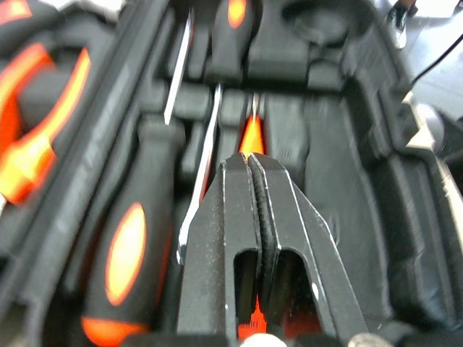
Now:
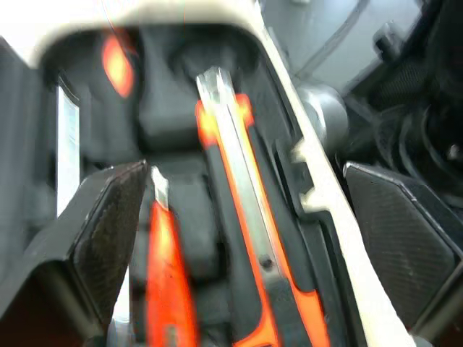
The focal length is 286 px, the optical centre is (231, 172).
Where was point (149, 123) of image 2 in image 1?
[256, 51]
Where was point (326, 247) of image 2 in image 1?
[428, 183]
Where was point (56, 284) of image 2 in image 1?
on the gripper
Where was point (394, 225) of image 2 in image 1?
on the gripper
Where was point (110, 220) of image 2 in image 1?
on the gripper
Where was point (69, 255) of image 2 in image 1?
on the gripper
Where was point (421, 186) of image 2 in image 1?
on the gripper
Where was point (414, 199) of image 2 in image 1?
on the gripper
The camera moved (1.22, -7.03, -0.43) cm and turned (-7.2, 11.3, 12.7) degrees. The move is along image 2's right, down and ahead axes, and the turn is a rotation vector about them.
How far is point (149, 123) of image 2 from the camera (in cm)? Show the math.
In image 1: (256, 51)
Lens distortion: small
Without the rotation = (256, 51) rotated by (7.2, -11.3, -12.7) degrees = (166, 8)
Disparity in y = 8 − 123 = -115 px
Pixels from centre = 8 − 172 = -164 px
Depth = (focal length × move down − pixels from centre × move ahead) ÷ disparity = (286 × (-7.03) − (-164) × (-0.43)) ÷ (-115) = (-2010.58 − 70.52) ÷ (-115) = -2081.1 ÷ (-115) = 18.1 cm
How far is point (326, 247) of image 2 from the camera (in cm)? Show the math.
In image 1: (428, 183)
Lens distortion: small
Without the rotation = (428, 183) rotated by (7.2, -11.3, -12.7) degrees = (350, 114)
Disparity in y = 114 − 247 = -133 px
Pixels from centre = 114 − 172 = -58 px
Depth = (focal length × move down − pixels from centre × move ahead) ÷ disparity = (286 × (-7.03) − (-58) × (-0.43)) ÷ (-133) = (-2010.58 − 24.94) ÷ (-133) = -2035.52 ÷ (-133) = 15.3 cm
